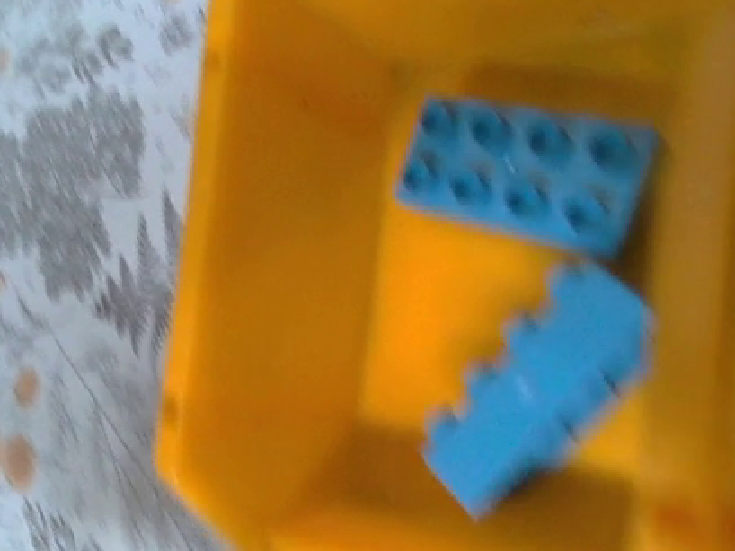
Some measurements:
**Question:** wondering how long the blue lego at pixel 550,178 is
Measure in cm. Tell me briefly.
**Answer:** Roughly 6.2 cm.

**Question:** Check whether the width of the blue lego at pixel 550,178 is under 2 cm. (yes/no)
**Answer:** no

